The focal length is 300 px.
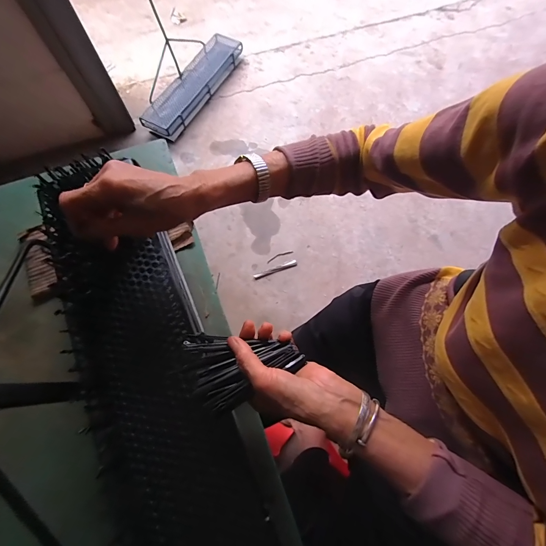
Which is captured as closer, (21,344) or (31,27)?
(21,344)

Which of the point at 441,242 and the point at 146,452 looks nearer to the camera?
the point at 146,452

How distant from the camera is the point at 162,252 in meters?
0.42

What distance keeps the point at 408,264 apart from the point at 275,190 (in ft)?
3.06

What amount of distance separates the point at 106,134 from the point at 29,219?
0.98 metres

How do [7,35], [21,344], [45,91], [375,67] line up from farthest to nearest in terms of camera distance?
[375,67]
[45,91]
[7,35]
[21,344]

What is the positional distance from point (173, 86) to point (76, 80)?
0.41 metres

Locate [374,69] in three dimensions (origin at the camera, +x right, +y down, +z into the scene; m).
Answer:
(0.538, -1.074, 1.575)

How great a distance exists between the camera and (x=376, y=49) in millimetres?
1636

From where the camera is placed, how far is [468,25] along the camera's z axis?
5.636 feet

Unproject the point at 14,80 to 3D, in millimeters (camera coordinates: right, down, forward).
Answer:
(-878, -656, 1025)

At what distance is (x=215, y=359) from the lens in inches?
13.28

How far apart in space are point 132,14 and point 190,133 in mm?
1103

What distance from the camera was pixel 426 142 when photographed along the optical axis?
27.6 cm

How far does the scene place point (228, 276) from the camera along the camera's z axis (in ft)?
3.76

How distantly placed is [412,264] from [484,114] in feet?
3.26

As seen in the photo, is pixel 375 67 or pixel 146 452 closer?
pixel 146 452

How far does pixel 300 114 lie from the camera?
1442 millimetres

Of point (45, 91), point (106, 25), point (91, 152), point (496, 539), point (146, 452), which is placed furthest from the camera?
point (106, 25)

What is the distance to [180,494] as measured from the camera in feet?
1.09

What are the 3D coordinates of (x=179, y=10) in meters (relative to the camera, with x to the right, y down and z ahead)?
(-0.563, -1.586, 1.805)

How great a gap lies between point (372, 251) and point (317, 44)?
125.2 centimetres

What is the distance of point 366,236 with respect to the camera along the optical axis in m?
1.22
